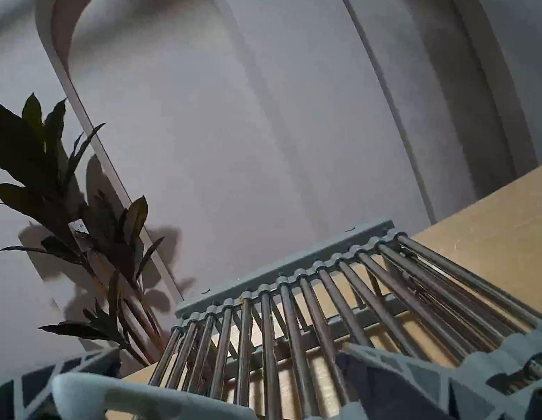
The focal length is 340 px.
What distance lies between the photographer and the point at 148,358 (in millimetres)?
1402

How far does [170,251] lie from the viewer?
1.68 metres

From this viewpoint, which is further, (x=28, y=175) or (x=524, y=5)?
(x=524, y=5)

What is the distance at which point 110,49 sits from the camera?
157.1 cm

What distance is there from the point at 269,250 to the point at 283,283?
150.3 centimetres

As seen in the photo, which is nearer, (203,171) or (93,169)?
(93,169)

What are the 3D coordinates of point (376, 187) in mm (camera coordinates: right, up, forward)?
(506, 114, 1667)

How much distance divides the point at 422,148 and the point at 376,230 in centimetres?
181.0

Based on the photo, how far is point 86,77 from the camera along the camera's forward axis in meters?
1.56

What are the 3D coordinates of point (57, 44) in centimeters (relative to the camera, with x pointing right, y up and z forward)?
(-101.5, 82.3, 151.8)

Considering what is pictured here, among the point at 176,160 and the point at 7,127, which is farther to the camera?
the point at 176,160

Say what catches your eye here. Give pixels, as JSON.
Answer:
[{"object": "rack", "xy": [305, 348]}, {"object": "pale grey-handled knife", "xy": [154, 413]}]

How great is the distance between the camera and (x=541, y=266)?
0.914 feet

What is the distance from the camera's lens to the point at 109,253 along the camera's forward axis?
132.2 centimetres

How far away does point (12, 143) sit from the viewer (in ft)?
3.46

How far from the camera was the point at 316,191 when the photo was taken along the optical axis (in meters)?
1.61

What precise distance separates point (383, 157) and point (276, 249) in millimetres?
681

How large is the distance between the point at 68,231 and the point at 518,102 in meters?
2.29
